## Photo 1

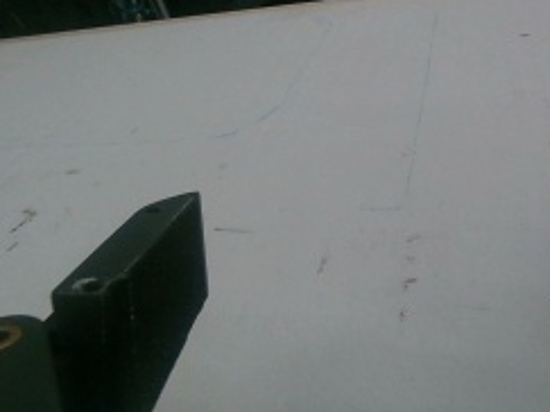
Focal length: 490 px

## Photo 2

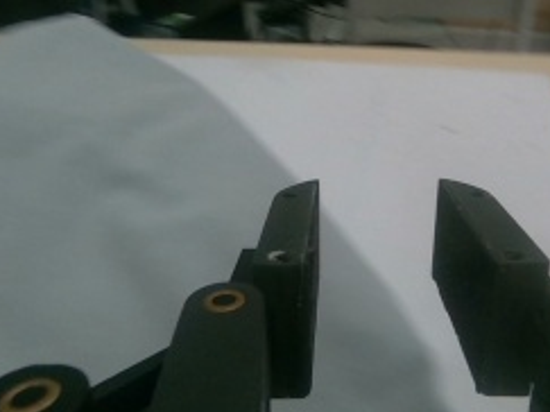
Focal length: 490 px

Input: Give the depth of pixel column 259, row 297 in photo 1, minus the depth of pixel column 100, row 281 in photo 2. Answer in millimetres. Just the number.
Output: -76
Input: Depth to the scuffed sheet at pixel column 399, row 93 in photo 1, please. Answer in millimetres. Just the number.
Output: 230
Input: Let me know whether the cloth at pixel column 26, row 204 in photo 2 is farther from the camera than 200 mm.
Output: yes
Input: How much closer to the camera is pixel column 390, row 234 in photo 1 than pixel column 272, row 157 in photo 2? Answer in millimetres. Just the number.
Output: 141
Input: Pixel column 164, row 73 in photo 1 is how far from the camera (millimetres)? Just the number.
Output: 330
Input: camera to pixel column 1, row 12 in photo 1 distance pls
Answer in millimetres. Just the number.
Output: 1296
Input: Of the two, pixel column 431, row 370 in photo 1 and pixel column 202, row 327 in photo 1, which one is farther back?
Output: pixel column 202, row 327 in photo 1
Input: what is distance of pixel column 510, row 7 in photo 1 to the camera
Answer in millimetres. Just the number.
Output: 290
